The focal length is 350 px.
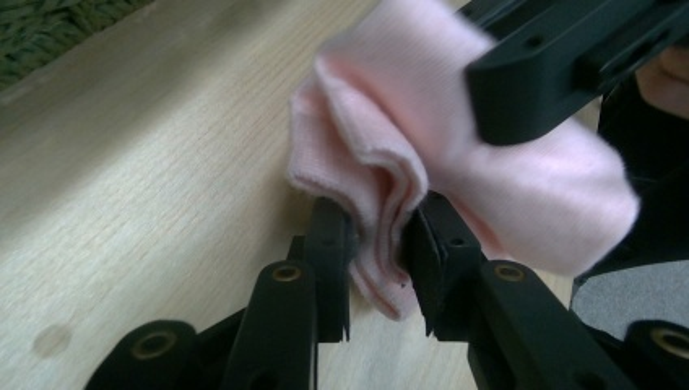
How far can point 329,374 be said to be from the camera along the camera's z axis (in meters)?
0.100

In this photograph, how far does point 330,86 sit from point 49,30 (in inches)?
2.83

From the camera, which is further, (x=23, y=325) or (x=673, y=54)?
(x=673, y=54)

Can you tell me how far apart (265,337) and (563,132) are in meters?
0.077

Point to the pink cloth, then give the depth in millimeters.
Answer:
[488, 177], 73 millimeters

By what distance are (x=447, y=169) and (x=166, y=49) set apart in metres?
0.090

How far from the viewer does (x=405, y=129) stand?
78 mm

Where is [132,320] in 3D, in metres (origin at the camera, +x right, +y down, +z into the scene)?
(-0.050, 0.030, 0.083)

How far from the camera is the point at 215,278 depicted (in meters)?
0.094

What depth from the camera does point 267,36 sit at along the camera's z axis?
0.408ft

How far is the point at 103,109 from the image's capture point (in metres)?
0.093

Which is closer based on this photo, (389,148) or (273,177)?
(389,148)

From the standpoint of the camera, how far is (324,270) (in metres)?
0.065

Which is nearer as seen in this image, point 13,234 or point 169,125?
point 13,234

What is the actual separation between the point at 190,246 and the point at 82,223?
2.5cm

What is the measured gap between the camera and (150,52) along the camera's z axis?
103 millimetres

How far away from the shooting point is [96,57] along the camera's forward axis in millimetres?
96

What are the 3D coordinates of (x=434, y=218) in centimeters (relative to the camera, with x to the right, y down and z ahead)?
(1.8, 0.5, 7.2)
